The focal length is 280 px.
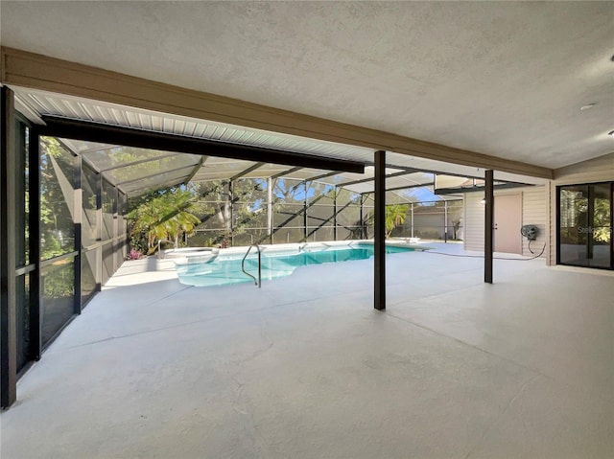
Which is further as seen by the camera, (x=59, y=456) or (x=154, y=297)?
(x=154, y=297)

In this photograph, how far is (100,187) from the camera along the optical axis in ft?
17.9

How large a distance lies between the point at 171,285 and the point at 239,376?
13.1 ft

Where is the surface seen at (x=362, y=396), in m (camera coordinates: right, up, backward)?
(0.42, -1.27, -2.13)

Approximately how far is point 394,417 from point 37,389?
2.79 m

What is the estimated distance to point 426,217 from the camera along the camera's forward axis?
17.9 m

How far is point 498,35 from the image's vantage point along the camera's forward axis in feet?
7.64

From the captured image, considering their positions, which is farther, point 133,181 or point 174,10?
point 133,181

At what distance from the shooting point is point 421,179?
11633 mm

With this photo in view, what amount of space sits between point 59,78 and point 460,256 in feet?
35.5

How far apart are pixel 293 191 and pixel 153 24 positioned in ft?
43.1

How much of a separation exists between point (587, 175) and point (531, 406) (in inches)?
319

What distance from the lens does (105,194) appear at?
600cm

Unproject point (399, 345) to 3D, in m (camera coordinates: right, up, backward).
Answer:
(0.99, -1.24, -3.00)

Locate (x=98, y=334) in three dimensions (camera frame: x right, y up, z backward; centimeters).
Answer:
(-247, -125, -332)

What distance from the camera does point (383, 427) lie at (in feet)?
5.93

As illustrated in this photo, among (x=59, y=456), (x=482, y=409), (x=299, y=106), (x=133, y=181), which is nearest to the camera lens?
(x=59, y=456)

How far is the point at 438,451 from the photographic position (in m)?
1.62

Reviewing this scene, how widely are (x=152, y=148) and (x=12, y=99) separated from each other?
68.3 inches

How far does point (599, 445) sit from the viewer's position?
5.43ft

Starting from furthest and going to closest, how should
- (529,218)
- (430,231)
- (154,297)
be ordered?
1. (430,231)
2. (529,218)
3. (154,297)

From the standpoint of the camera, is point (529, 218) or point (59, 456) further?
point (529, 218)

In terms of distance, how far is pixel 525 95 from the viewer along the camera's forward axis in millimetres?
3389
